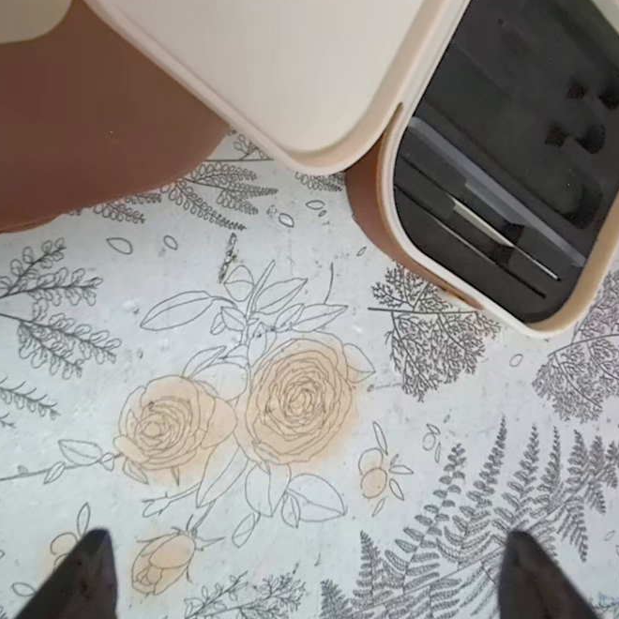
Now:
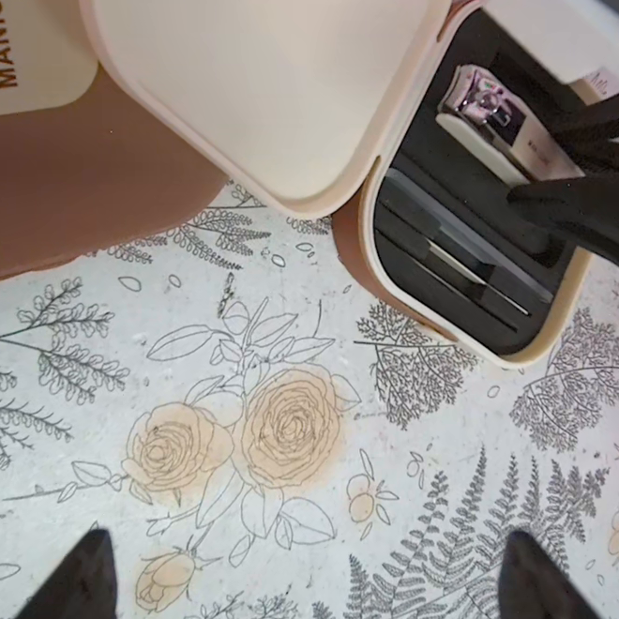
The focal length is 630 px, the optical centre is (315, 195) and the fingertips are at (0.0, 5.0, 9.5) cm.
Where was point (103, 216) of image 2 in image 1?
[86, 170]
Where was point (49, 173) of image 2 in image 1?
[19, 120]
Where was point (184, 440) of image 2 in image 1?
[182, 415]
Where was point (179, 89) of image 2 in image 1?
[171, 22]
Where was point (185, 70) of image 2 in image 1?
out of view
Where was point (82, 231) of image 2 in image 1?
[61, 187]
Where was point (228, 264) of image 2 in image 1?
[230, 224]
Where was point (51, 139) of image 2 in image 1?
[20, 78]
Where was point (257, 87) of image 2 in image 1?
[264, 18]
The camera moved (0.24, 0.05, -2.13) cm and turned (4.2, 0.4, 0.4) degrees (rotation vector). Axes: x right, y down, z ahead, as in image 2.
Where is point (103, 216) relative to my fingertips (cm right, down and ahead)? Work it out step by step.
Match in image 1: (86, 170)
Lens distortion: small
With the camera's turn undone = (86, 170) rotated by (-4.2, -0.4, -0.4) degrees = (81, 218)
Disparity in x = 81 - 103 = -22 px
Pixels from centre = 81 - 315 = -234 px
Depth = (focal length · move right - pixels from centre · move ahead) / disparity = (630 · 0.24 - (-234) · (-2.13)) / (-22) = (151.2 - 498.42) / (-22) = -347.22 / (-22) = 15.8 cm
Right of the camera = (x - centre x) · depth / focal length = (103 - 315) · 15.8 / 630 = -5.3 cm
Down from the camera = (y - centre y) · depth / focal length = (216 - 195) · 15.8 / 630 = 0.5 cm
Offset = (right, down, depth) - fingertips = (-5.3, 0.5, 15.8) - (0.0, 5.0, 9.5) = (-5.3, -4.5, 6.3) cm
Between the fingers? no
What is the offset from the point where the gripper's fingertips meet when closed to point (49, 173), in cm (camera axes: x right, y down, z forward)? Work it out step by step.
Match in image 1: (19, 120)
Lens distortion: small
With the camera's turn undone = (19, 120) rotated by (-4.2, -0.4, -0.4) degrees = (15, 168)
Disparity in x = 15 - 49 = -34 px
Pixels from centre = 15 - 315 = -300 px
Depth = (focal length · move right - pixels from centre · move ahead) / disparity = (630 · 0.24 - (-300) · (-2.13)) / (-34) = (151.2 - 639) / (-34) = -487.8 / (-34) = 14.3 cm
Right of the camera = (x - centre x) · depth / focal length = (49 - 315) · 14.3 / 630 = -6.0 cm
Down from the camera = (y - centre y) · depth / focal length = (173 - 195) · 14.3 / 630 = -0.5 cm
Offset = (right, down, depth) - fingertips = (-6.0, -0.5, 14.3) - (0.0, 5.0, 9.5) = (-6.0, -5.5, 4.8) cm
Between the fingers? no
